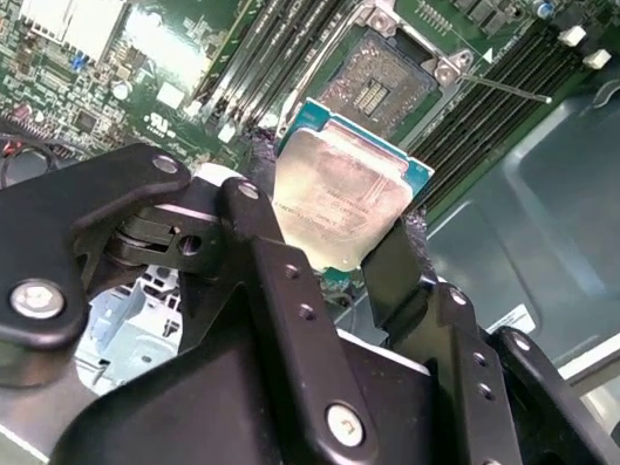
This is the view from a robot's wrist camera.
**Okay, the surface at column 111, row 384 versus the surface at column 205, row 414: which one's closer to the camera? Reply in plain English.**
The surface at column 205, row 414 is closest.

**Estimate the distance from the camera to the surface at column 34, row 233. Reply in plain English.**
It's 6.8 centimeters away.

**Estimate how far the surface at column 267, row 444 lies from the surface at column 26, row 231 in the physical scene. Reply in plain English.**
Roughly 4.7 centimeters.

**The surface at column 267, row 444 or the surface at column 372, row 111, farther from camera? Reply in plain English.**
The surface at column 372, row 111 is the more distant one.

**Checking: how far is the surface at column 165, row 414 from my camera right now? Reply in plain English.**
Looks like 5.8 centimeters.

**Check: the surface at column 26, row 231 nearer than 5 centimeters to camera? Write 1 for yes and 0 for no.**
0

